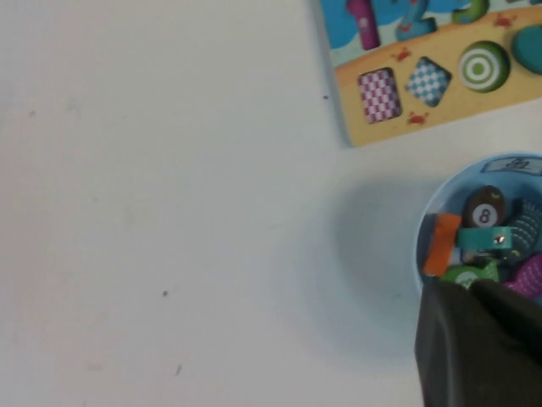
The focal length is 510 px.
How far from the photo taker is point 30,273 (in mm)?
352

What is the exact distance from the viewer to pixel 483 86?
1.122 ft

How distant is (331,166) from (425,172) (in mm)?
62

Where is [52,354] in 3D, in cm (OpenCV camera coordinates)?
(-14.7, 9.7, 34.7)

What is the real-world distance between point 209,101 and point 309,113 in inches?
2.72

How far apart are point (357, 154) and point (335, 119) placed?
0.092 feet

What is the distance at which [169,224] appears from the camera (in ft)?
1.147

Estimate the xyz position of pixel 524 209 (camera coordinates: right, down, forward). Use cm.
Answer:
(15.7, 0.0, 32.3)

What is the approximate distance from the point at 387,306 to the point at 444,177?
3.65 inches

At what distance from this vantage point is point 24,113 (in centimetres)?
36.1

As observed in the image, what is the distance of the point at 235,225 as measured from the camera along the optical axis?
1.139 feet

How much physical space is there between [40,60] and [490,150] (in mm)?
313

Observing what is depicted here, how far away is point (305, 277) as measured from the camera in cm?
34.3

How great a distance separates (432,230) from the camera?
0.327 metres

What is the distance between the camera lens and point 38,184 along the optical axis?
35.6 centimetres

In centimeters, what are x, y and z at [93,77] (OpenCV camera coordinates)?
(-12.4, -9.1, 36.0)

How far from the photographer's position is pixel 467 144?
1.123 feet

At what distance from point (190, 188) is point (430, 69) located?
0.180 meters
